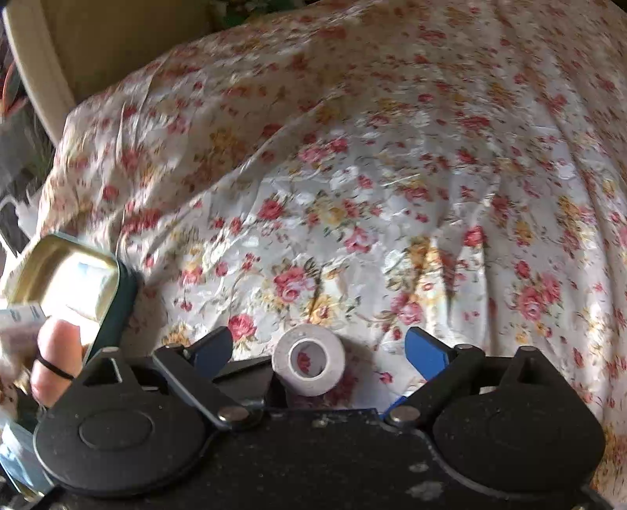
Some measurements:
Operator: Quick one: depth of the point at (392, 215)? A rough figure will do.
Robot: 24 cm
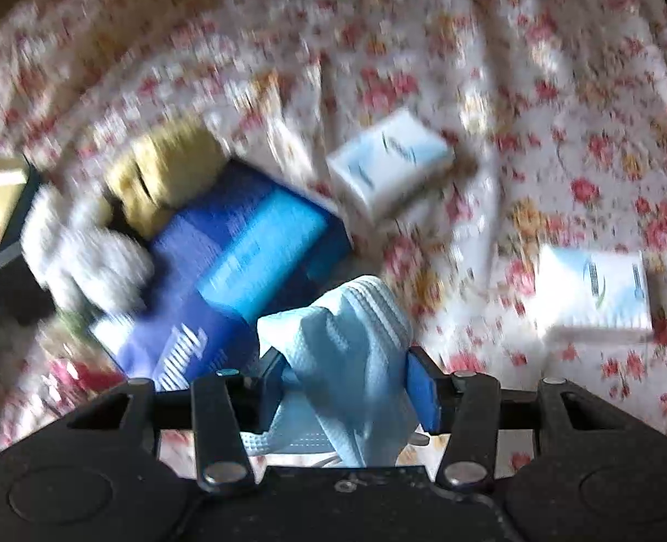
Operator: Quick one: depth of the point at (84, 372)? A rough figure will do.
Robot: 24 cm
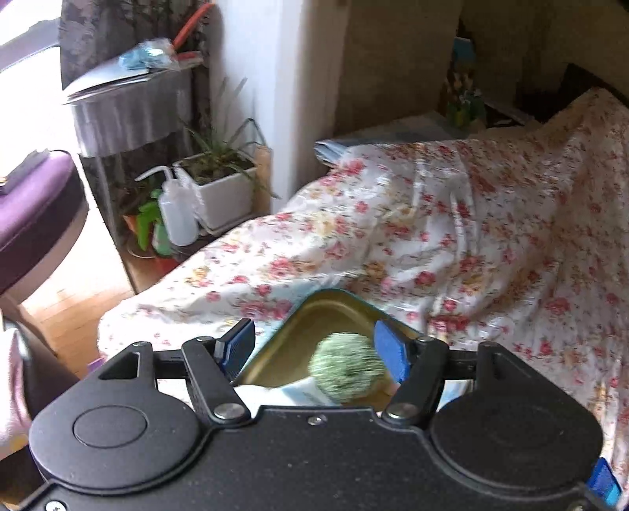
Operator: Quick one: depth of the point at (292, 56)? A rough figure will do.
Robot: 31 cm
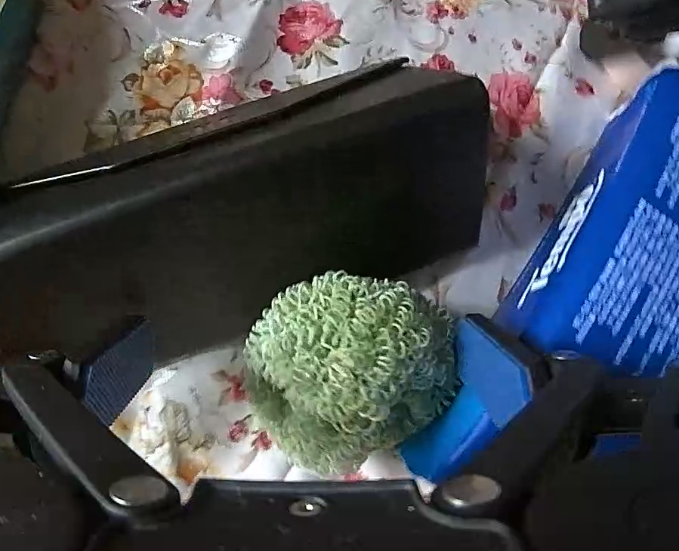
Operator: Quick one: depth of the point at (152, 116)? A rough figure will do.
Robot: 19 cm
